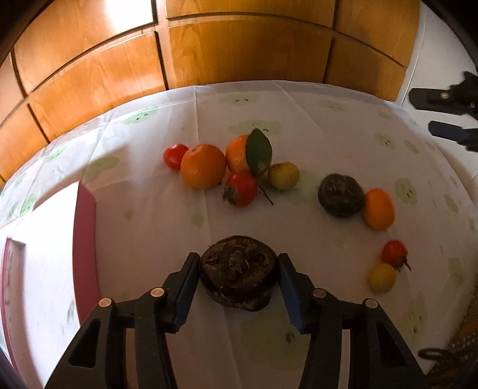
(1) If a laser pointer held at the small red fruit at (173, 154) put its dot on the dark wrinkly fruit at (341, 195), in which direction across the image was it shining, left or right?
Solution: Right
(2) Tallying items from right to left across the image, does the dark wrinkly fruit at (341, 195) get tallied before the small red fruit at (173, 154)?
Solution: Yes
